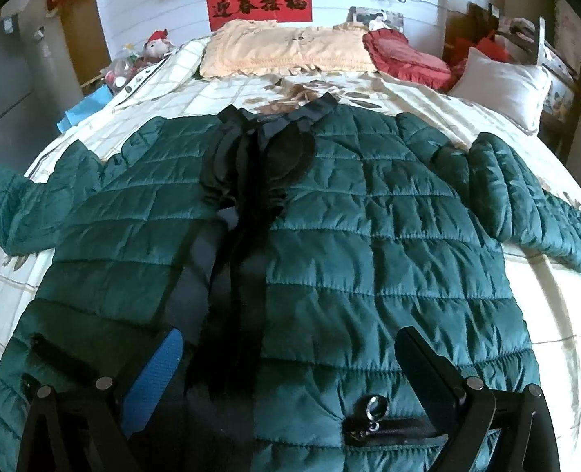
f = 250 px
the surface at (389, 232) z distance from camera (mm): 182
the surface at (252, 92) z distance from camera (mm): 486
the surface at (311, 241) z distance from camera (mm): 172
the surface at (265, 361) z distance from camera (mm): 120
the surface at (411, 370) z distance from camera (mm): 82
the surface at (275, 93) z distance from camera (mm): 465
